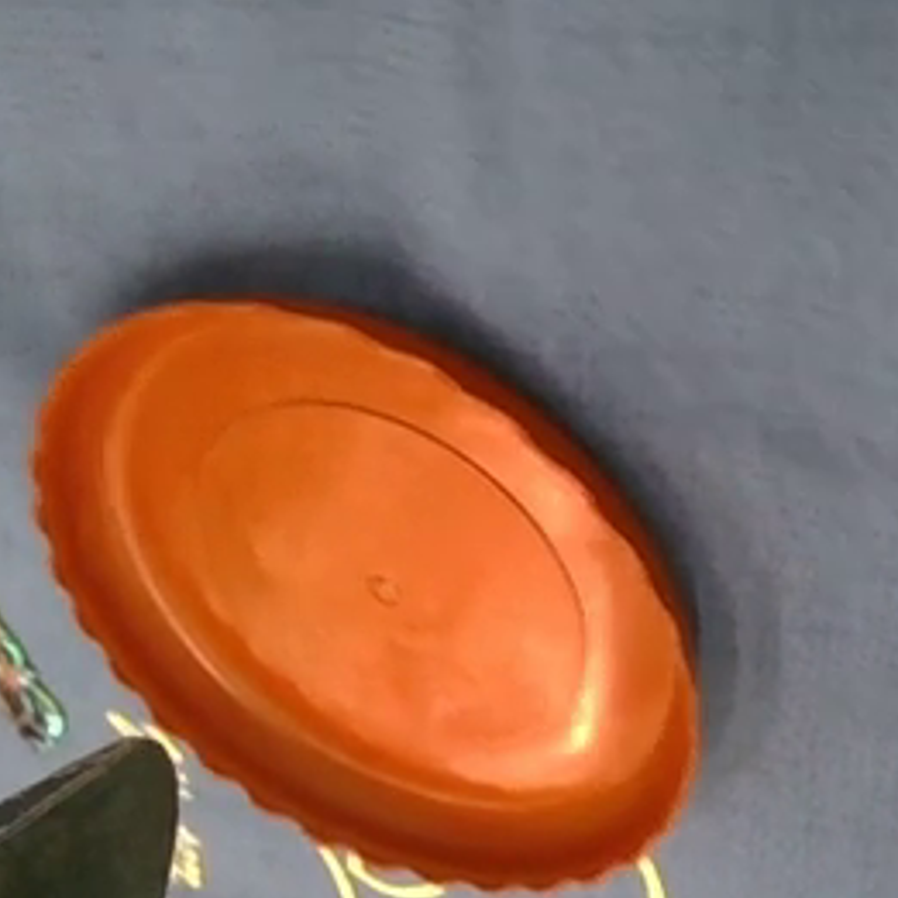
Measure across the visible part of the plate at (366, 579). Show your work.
True size ≈ 16.9 cm
Edge pixels: (73, 361), (675, 813)
Size in pixels = √((675 − 73)² + (813 − 361)²) = 753 px
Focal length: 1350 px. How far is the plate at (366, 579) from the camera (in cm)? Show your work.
Distance from the camera = focal length × true size ÷ size in pixels = 1350 × 16.9 ÷ 753 = 30.3 cm
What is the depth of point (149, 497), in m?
0.33
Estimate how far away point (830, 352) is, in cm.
24.0
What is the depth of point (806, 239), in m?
0.23
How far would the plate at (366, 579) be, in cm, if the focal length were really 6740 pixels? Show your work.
Distance from the camera = focal length × true size ÷ size in pixels = 6740 × 16.9 ÷ 753 = 151.3 cm
